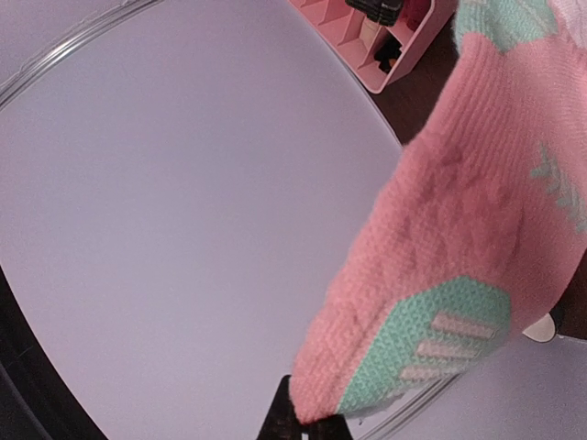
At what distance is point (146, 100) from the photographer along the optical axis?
586 mm

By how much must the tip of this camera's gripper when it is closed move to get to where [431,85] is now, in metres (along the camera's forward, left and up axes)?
(0.358, -0.218, 0.295)

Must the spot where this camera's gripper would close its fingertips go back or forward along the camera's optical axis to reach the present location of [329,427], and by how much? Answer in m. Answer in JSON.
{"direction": "back", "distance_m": 0.030}

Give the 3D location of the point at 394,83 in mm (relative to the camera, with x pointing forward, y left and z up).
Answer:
(531, -179, 280)

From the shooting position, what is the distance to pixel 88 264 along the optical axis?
54.7 cm

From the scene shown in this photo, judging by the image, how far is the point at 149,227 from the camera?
57.5 centimetres

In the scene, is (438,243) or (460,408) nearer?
(438,243)

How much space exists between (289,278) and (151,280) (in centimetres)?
28.1

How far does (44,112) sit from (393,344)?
2.848 ft

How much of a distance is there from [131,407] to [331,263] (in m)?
0.55

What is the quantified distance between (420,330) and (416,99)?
538 millimetres

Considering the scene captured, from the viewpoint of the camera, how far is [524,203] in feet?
0.26

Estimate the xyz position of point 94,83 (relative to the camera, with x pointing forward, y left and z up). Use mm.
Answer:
(567, 494, 348)

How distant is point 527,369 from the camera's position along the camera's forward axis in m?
0.49

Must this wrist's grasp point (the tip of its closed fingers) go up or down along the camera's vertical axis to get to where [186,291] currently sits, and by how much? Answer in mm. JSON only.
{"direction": "down", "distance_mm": 71}

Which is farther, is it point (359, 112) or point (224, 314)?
point (359, 112)

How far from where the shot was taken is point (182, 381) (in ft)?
1.85

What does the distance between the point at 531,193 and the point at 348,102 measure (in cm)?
63.8

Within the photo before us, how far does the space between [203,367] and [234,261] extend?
0.764 feet

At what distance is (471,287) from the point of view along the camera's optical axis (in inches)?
3.02

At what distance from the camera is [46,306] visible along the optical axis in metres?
0.52

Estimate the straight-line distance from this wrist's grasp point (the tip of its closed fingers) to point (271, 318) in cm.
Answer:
52.7

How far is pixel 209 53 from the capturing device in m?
0.61

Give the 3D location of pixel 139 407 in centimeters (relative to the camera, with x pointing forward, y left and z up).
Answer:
(54.2, 35.6, -39.2)
